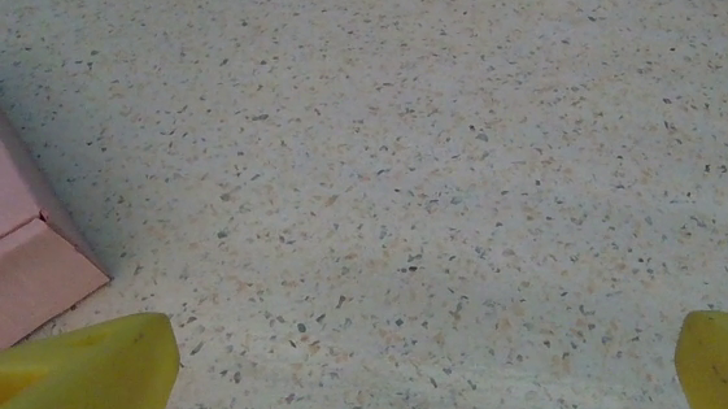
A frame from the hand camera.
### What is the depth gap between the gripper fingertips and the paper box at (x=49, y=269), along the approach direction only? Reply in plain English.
To be level with the paper box at (x=49, y=269), the gripper must still advance 6.0 centimetres.

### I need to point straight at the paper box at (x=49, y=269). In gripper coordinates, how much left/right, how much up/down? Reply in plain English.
The sideways and vertical offset from the gripper's axis to the paper box at (x=49, y=269) is 12.0 centimetres to the left and 3.4 centimetres down.

